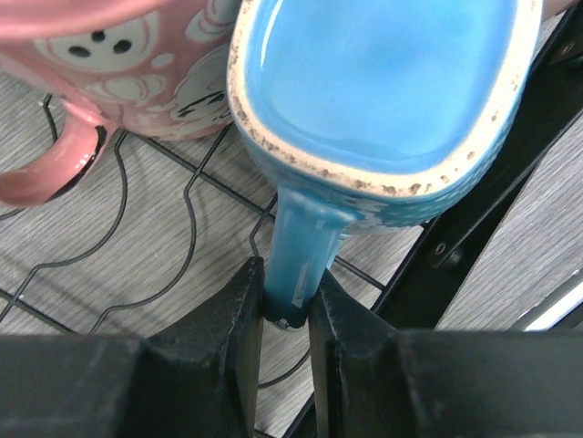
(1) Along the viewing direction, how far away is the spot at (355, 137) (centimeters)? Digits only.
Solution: 7.1
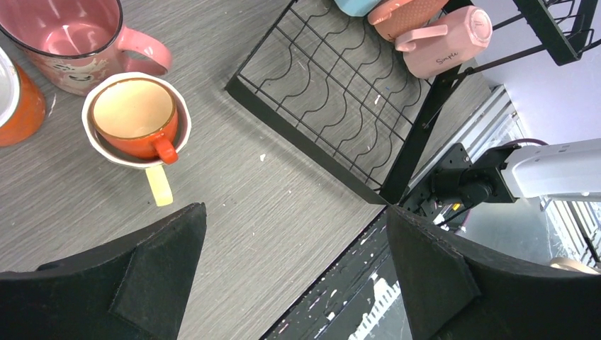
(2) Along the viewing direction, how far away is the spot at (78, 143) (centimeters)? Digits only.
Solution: 33.3
